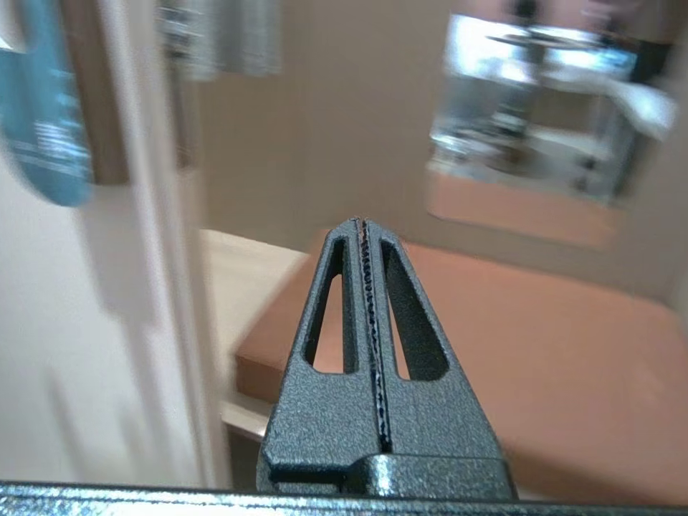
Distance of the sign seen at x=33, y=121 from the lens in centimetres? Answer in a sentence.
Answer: The z-distance from the camera to the sign seen at x=33, y=121 is 32.2 centimetres.
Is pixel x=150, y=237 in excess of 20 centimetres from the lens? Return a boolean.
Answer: True
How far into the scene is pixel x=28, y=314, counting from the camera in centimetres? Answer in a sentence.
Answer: In camera coordinates, pixel x=28, y=314 has a depth of 54.7 centimetres.
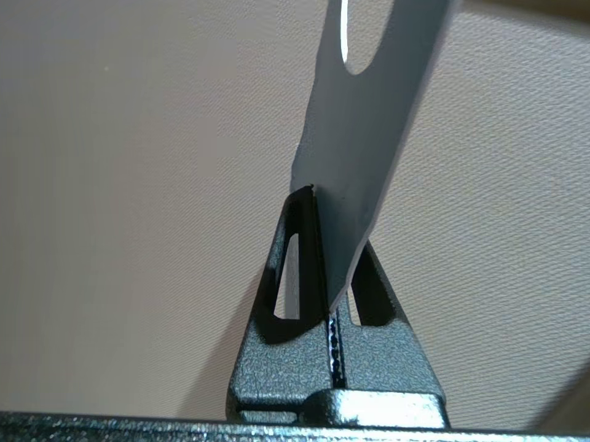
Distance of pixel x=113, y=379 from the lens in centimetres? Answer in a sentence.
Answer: The z-distance from the camera to pixel x=113, y=379 is 30.0 centimetres.
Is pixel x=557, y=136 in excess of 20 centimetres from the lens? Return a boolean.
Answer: False
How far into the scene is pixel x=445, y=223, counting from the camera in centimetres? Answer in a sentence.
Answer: In camera coordinates, pixel x=445, y=223 has a depth of 13.8 centimetres.
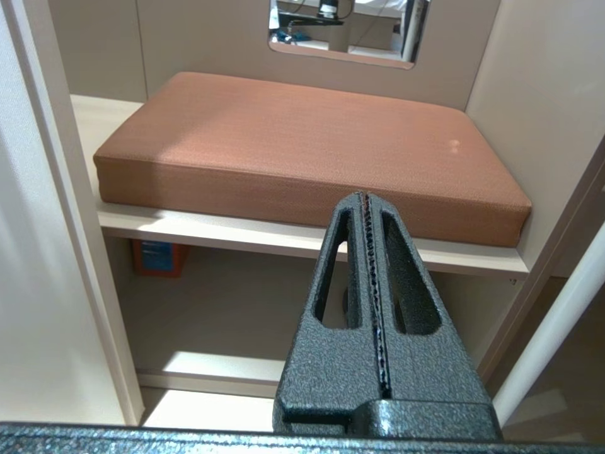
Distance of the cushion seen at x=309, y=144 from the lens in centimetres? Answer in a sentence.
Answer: The z-distance from the camera to the cushion seen at x=309, y=144 is 70.2 centimetres.
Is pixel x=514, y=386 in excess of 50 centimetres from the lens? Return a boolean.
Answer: True
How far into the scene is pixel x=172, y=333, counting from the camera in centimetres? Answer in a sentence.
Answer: In camera coordinates, pixel x=172, y=333 has a depth of 90.3 centimetres.
